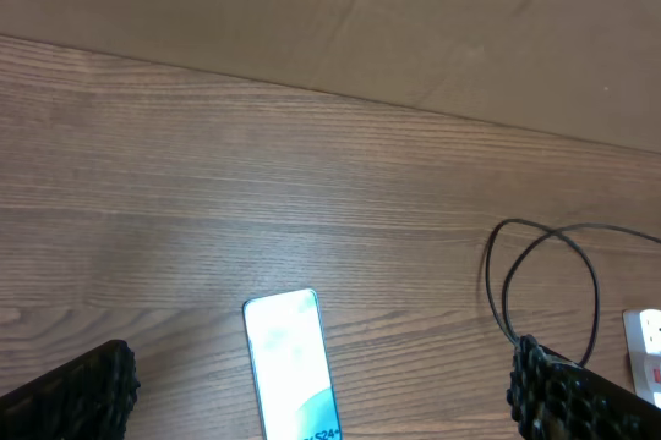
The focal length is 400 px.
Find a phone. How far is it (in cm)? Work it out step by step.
Location: (298, 405)
Endpoints: (254, 375), (327, 363)
Apparent span = sqrt((327 - 254)^2 + (375 - 363)^2) = 74 px
Physical span ≈ 7.3 cm
Distance = focal length * physical span / apparent span = 400 * 7.3 / 74 = 39.5 cm
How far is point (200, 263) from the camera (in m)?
0.39
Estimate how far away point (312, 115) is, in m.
0.47
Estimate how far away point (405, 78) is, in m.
0.45
